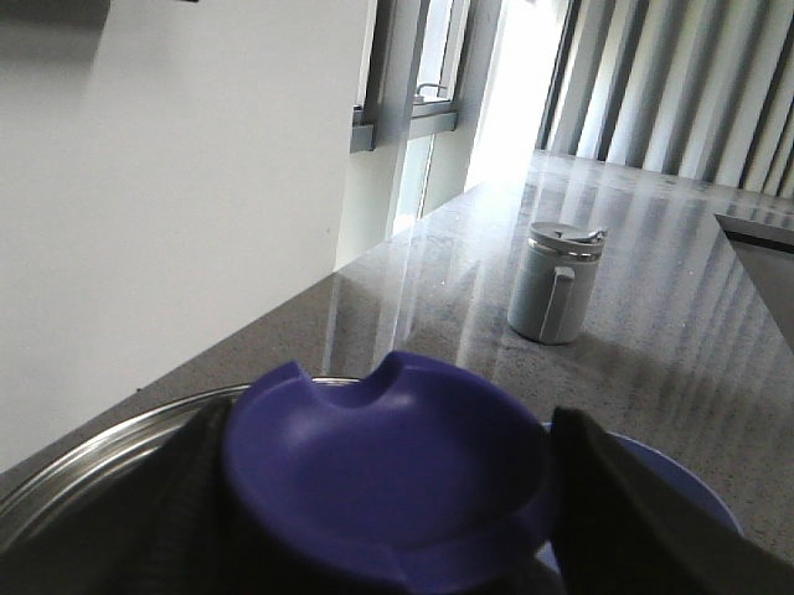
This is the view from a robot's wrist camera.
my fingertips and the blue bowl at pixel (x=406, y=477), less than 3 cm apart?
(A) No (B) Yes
B
